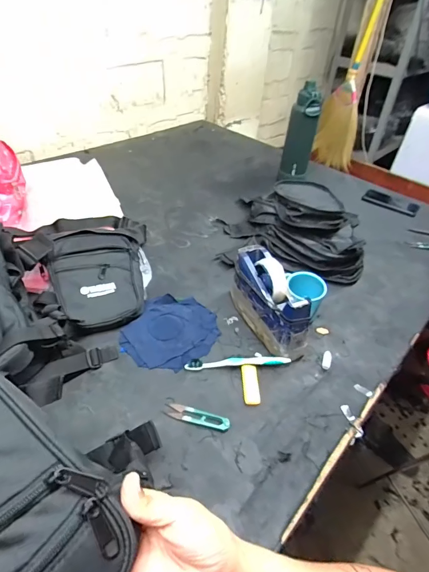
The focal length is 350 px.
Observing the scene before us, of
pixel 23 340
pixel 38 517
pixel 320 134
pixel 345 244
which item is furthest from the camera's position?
pixel 320 134

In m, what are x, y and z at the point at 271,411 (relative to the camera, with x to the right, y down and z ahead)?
(0.089, 0.196, 0.548)

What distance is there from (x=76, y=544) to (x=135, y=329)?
42.9cm

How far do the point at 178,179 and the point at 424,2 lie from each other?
5.114ft

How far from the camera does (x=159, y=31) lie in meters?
1.294

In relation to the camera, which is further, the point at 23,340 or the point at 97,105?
the point at 97,105

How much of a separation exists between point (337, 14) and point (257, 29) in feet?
2.536

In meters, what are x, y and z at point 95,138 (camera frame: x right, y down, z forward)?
(-0.443, -0.550, 1.308)

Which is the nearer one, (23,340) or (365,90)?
(23,340)

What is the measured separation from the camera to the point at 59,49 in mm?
1096

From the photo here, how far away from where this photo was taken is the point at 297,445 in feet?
1.680

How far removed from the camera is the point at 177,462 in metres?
0.483

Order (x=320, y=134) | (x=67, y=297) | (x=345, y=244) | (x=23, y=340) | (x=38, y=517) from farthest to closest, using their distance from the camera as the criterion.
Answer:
(x=320, y=134), (x=345, y=244), (x=67, y=297), (x=23, y=340), (x=38, y=517)

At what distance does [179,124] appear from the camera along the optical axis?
5.169 ft

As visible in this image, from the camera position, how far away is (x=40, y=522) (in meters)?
0.235

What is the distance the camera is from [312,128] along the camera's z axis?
1031 millimetres

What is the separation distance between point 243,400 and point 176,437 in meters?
0.121

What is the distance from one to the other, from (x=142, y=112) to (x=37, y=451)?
1415mm

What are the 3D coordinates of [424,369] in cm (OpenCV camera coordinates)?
(54.2, 21.5, 90.5)

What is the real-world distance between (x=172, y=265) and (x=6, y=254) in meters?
0.338

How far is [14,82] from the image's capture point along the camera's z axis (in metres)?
1.065

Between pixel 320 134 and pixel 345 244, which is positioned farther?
pixel 320 134

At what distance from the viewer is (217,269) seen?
0.817 meters
